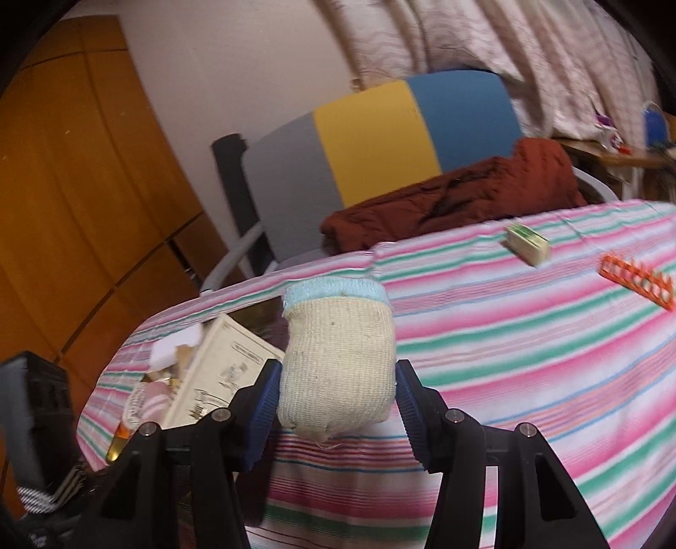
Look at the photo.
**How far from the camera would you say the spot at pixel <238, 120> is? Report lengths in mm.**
1014

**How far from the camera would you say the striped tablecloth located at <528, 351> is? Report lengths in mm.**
192

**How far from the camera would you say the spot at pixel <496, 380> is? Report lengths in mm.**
187

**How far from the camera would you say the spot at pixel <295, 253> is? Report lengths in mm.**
1082

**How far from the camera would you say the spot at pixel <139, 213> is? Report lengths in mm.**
923

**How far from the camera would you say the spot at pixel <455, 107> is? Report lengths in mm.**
655

